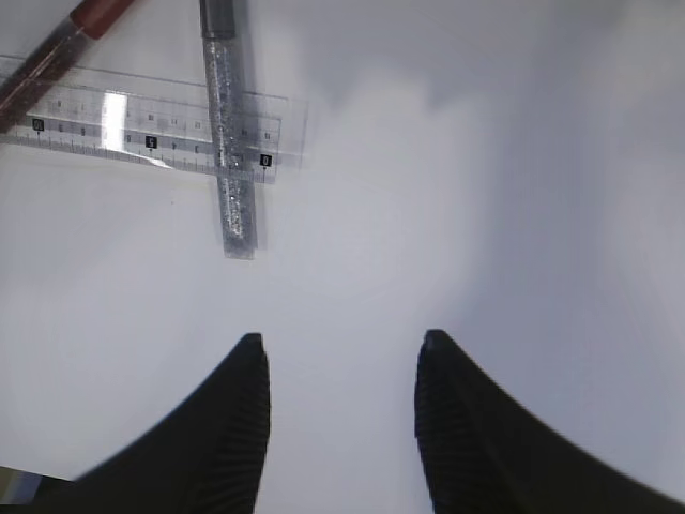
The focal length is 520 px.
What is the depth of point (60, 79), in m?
0.23
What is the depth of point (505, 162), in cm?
23.2
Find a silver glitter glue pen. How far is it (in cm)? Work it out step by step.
Pixel: (222, 63)
Edges: (212, 131), (242, 127)
Apparent size = sqrt((242 - 212)^2 + (131 - 127)^2) = 30 px
True size: about 1.3 cm
Distance from the camera = focal length * true size / apparent size = 520 * 1.3 / 30 = 22.5 cm
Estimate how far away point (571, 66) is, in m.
0.22
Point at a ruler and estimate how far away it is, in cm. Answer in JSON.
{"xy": [115, 122], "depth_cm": 22.9}
